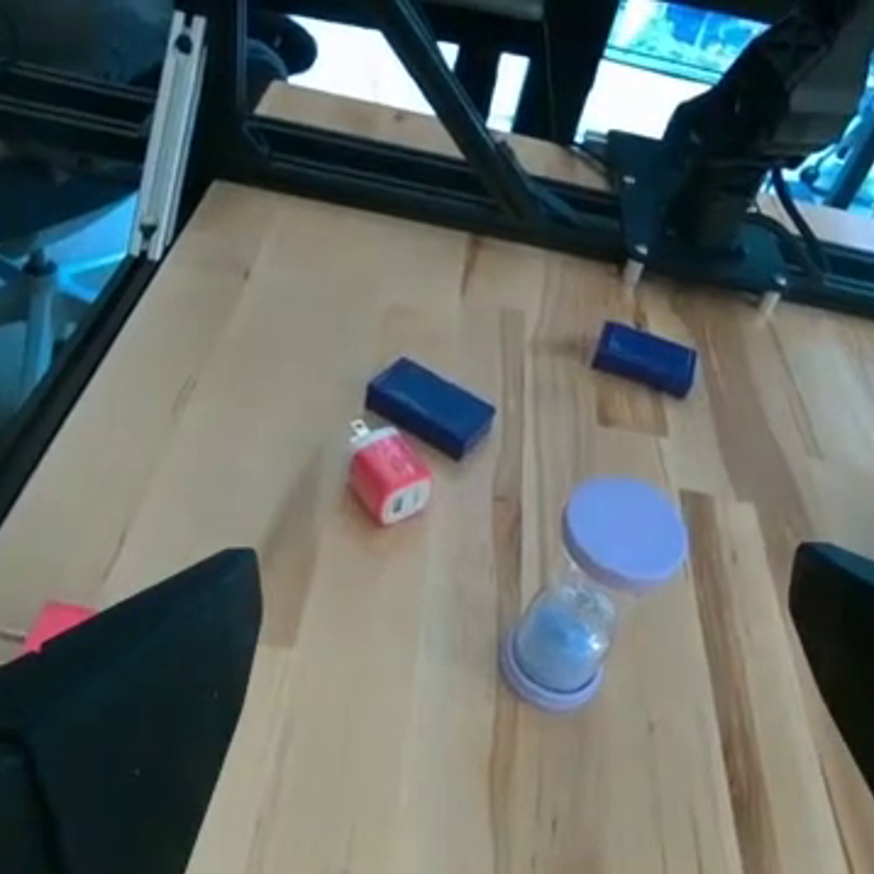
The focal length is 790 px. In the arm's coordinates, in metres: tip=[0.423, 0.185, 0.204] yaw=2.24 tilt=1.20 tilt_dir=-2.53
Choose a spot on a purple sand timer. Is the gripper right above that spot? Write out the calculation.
Purple sand timer: at (623, 528)
Spot straight below the gripper: below the picture
Offset right in the picture ≈ 0.059 m
Offset up in the picture ≈ 0.113 m
Picture right, in the arm's axes = (cos(yaw), sin(yaw)) = (cos(2.24), sin(2.24)) = (-0.620, 0.784)
Picture up, in the arm's axes = (-sin(yaw), cos(yaw)) = (-0.784, -0.620)
Move = offset right * picture right + offset up * picture up = 0.059 * (-0.620, 0.784) + 0.113 * (-0.784, -0.620) = (-0.125, -0.024) m
Target = tip + move = (0.423, 0.185) + (-0.125, -0.024) = (0.298, 0.161) m
Distance to move = sqrt((-0.125)^2 + (-0.024)^2) = 0.127 m
Lined up (within 0.02 m)? 0.127 >= 0.02, so no
